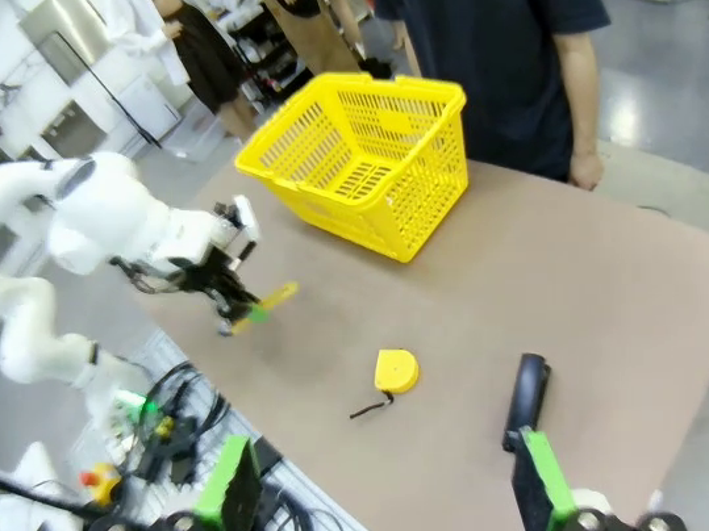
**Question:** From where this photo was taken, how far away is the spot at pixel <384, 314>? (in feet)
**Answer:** 2.4 feet.

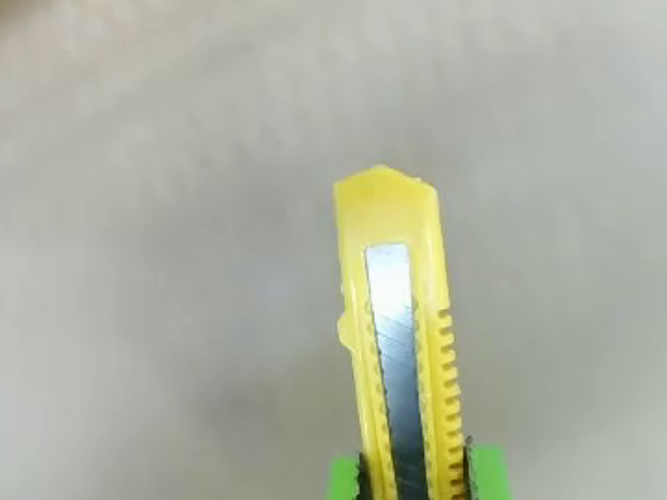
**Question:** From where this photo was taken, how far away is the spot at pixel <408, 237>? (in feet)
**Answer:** 0.4 feet.

